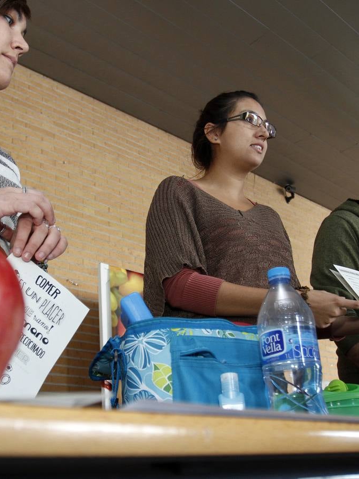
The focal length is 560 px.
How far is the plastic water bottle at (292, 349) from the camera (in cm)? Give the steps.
Edges: (278, 267), (297, 412)
True size ≈ 22.7 cm
Size in the image = √((297 − 278)² + (412 − 267)²) = 146 px
Depth = focal length × true size / size in the image = 560 × 22.7 / 146 = 87.1 cm
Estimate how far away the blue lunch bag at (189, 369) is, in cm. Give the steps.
Edges: (89, 367), (262, 369)
True size ≈ 28.1 cm
Size in the image = √((262 − 89)² + (369 − 367)²) = 173 px
Depth = focal length × true size / size in the image = 560 × 28.1 / 173 = 91.0 cm
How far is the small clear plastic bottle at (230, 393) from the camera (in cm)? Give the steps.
Edges: (232, 372), (232, 409)
True size ≈ 5.8 cm
Size in the image = 409 − 372 = 37 px
Depth = focal length × true size / size in the image = 560 × 5.8 / 37 = 87.8 cm
